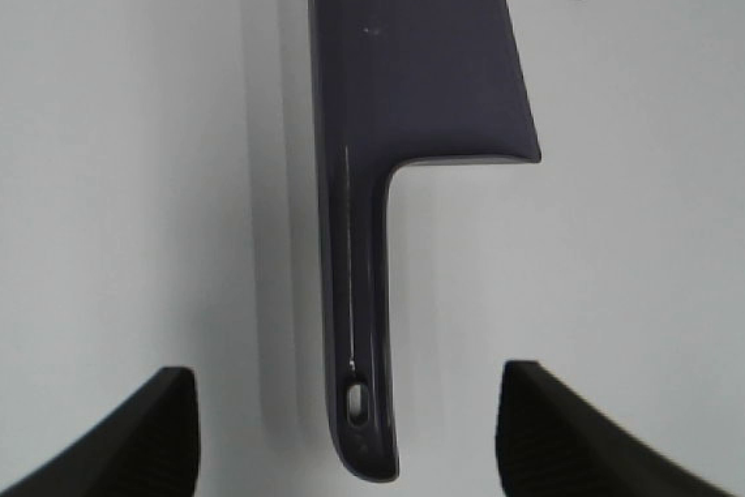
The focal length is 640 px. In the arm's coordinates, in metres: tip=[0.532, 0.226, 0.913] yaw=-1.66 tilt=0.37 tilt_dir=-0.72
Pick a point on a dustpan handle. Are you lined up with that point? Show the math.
Dustpan handle: pixel (367, 337)
Going straight down, the gripper lands at: (247, 282)
Gap right in the image ~ 0.058 m
Gap up in the image ~ -0.027 m
Image right, in the arm's axes = (cos(yaw), sin(yaw)) = (cos(-1.66), sin(-1.66)) = (-0.089, -0.996)
Image up, in the arm's axes = (-sin(yaw), cos(yaw)) = (0.996, -0.089)
Move = gap right * image right + gap up * image up = 0.058 * (-0.089, -0.996) + (-0.027) * (0.996, -0.089) = (-0.032, -0.055) m
New position = tip + move = (0.532, 0.226) + (-0.032, -0.055) = (0.500, 0.171) m
Length of the move = sqrt((-0.032)**2 + (-0.055)**2) = 0.064 m
Lined up (within 0.02 m)? 0.064 >= 0.02, so no
